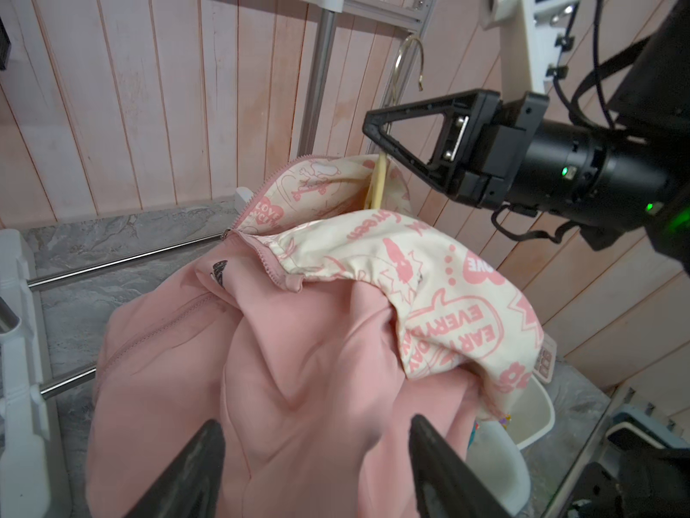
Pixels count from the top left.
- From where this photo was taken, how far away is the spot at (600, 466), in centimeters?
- 42.8 cm
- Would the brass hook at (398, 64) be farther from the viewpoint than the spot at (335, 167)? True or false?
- True
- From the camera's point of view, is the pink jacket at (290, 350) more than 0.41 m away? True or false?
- False
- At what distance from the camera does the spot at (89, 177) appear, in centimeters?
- 46.6 cm
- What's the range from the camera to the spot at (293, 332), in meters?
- 0.179 m
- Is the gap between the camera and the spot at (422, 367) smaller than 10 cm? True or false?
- False
